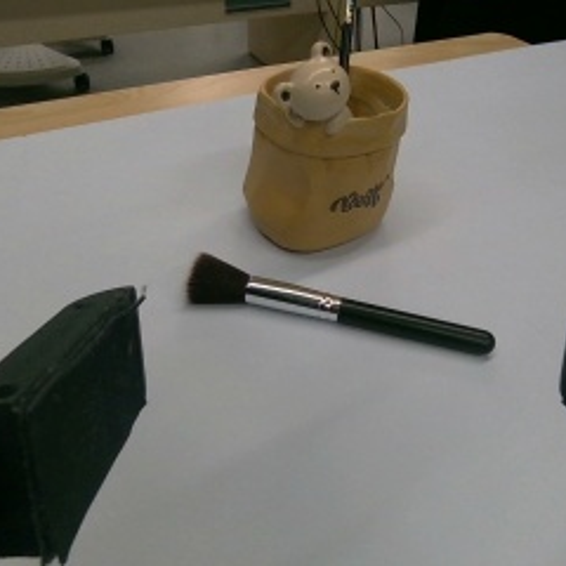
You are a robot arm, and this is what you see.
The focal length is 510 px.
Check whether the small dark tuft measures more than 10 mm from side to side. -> Yes
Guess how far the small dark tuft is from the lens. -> Roughly 246 mm
